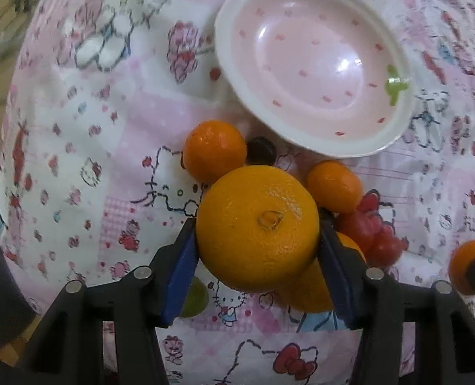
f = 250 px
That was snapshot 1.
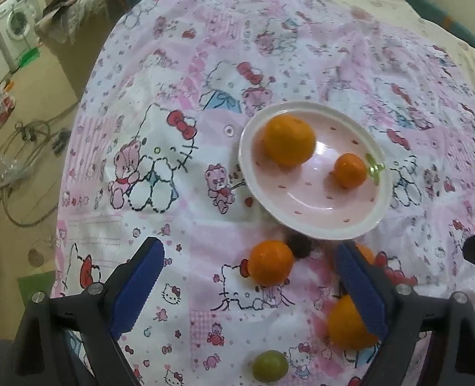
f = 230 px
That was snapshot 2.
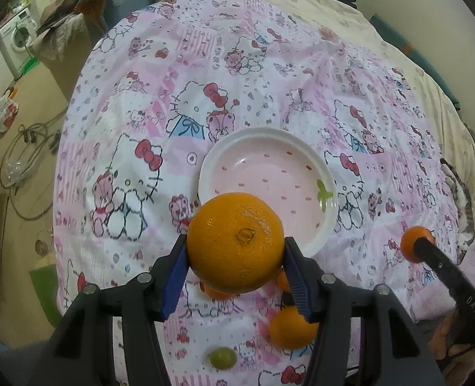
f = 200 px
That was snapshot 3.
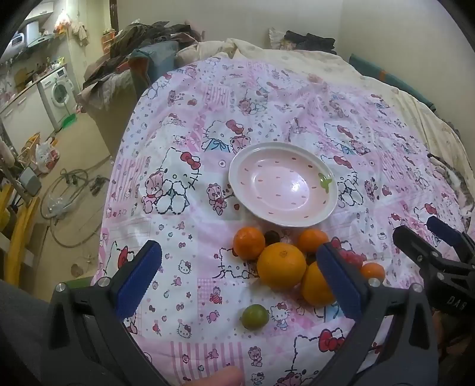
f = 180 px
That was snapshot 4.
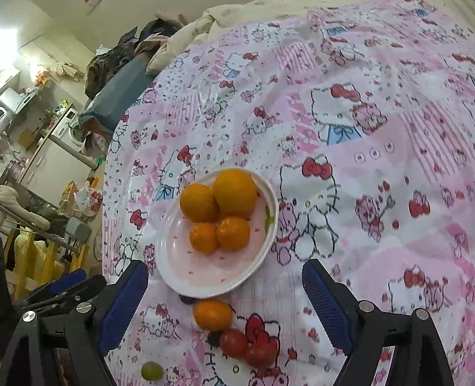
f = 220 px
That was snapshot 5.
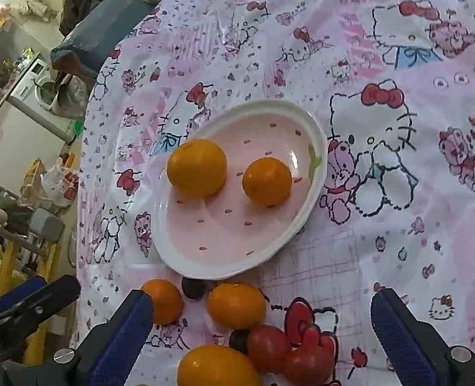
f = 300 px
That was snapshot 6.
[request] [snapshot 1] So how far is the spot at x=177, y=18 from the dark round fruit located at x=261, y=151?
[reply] 0.13m
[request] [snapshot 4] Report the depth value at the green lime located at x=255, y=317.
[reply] 0.16m
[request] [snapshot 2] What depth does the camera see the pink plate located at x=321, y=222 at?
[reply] 0.23m
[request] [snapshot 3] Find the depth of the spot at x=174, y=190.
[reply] 0.23m
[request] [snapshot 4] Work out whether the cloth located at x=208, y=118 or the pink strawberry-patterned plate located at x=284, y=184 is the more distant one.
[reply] the cloth
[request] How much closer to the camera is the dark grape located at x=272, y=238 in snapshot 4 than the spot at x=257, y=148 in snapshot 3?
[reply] 0.04m
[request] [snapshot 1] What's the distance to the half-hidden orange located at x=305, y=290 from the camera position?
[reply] 0.14m
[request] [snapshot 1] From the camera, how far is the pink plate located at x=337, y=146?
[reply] 0.17m
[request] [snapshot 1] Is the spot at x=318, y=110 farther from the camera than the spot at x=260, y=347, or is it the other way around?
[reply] the spot at x=318, y=110
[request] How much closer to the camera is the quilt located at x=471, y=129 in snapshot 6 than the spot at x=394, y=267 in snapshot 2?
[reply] 0.03m
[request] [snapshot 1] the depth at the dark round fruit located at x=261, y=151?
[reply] 0.18m
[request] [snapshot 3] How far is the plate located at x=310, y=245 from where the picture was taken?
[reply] 0.24m
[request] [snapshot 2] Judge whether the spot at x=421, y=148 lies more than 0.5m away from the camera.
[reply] nope
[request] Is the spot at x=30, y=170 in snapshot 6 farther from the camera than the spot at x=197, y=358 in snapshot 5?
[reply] yep
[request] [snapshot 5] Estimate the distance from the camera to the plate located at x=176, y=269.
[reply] 0.29m
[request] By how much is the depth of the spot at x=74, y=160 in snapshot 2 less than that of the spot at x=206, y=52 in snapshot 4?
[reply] 0.46m
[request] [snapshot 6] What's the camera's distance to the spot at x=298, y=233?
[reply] 0.24m
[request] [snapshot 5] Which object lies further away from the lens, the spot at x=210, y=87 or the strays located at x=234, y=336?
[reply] the spot at x=210, y=87
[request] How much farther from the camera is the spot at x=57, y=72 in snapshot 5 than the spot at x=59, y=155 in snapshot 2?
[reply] 0.99m
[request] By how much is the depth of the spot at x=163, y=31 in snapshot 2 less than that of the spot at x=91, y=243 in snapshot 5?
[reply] 1.16m
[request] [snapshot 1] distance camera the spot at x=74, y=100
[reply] 0.15m
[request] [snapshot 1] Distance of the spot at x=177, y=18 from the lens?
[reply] 0.16m
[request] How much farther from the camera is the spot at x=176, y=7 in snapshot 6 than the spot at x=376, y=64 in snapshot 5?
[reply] 0.30m
